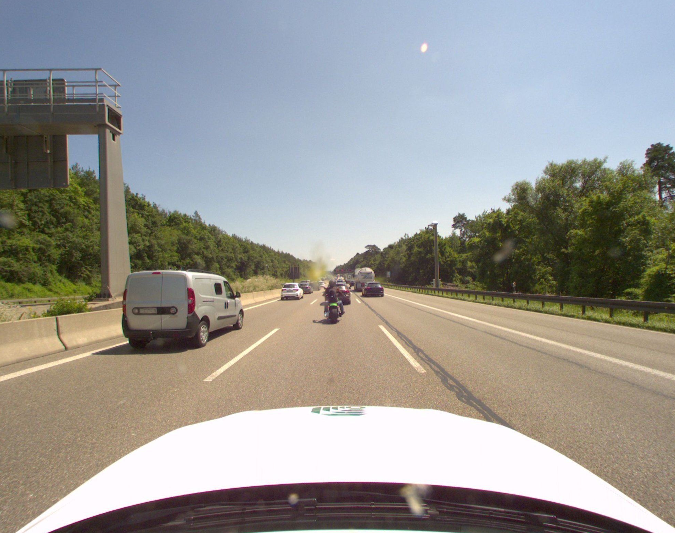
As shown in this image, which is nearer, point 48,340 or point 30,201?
point 48,340

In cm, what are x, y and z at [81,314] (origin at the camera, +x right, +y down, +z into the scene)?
(-666, 123, 853)

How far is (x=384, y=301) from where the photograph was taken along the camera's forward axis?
78.3 feet

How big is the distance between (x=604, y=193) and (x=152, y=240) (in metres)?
65.6

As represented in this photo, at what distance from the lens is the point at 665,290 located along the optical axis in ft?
60.9

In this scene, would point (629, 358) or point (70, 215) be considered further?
point (70, 215)

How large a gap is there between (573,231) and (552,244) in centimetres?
658

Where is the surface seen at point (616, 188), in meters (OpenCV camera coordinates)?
(19.76, -5.38, 24.07)

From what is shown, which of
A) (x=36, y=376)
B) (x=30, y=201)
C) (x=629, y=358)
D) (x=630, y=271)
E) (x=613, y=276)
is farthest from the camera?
(x=30, y=201)

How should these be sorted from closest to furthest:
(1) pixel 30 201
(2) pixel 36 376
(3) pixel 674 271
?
(2) pixel 36 376 → (3) pixel 674 271 → (1) pixel 30 201

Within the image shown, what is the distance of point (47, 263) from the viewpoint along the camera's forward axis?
37608 mm

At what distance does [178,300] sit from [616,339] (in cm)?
1038

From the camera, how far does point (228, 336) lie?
9.59 m

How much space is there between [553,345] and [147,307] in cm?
903

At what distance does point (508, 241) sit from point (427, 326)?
3519 cm

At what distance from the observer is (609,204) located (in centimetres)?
2444

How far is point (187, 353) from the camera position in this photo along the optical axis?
7.38 m

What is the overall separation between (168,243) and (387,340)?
217 feet

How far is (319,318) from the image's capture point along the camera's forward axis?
13.7m

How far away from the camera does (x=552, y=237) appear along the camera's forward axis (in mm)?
31944

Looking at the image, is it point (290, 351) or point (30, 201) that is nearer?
point (290, 351)

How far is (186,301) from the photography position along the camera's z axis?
7306 mm

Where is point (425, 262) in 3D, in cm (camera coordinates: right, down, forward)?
(1821, -62, 6961)
